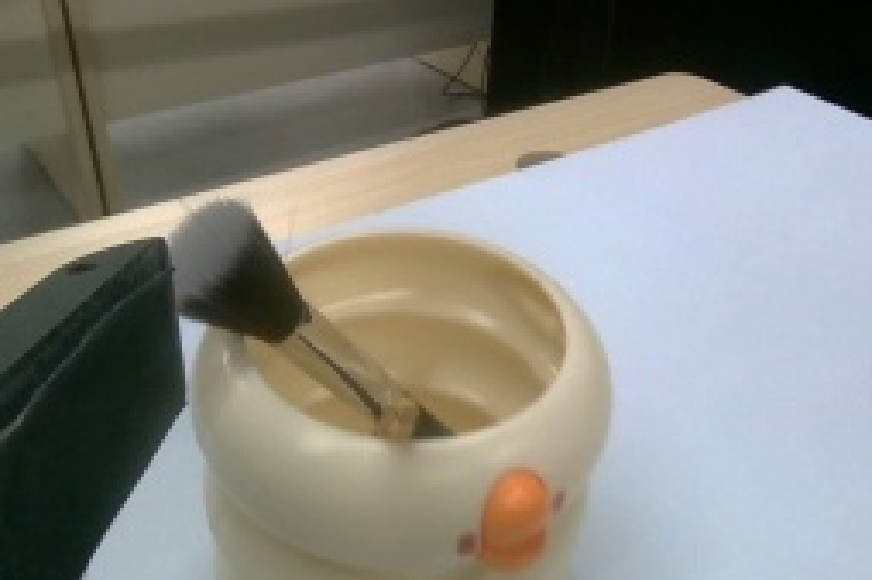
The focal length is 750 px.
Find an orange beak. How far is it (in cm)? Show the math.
Position in the image: (516, 516)
Opposite edges: (501, 568), (530, 473)
Span in pixels = √((530 − 501)² + (568 − 473)²) = 99 px
Actual span ≈ 2.0 cm
Distance from the camera = focal length × actual span ÷ span in pixels = 750 × 2.0 ÷ 99 = 15.2 cm
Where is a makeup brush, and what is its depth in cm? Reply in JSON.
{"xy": [245, 286], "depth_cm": 16.2}
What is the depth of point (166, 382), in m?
0.088
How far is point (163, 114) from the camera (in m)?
1.611
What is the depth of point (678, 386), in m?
0.312
